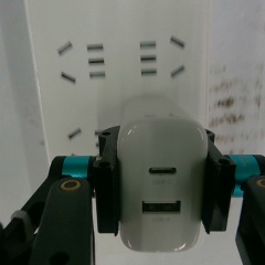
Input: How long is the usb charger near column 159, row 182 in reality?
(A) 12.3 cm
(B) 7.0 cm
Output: (B)
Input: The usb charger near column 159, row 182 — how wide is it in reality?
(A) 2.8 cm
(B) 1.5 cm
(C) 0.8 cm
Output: (A)
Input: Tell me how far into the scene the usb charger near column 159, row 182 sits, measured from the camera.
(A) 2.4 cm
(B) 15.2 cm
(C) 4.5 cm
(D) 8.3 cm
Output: (D)
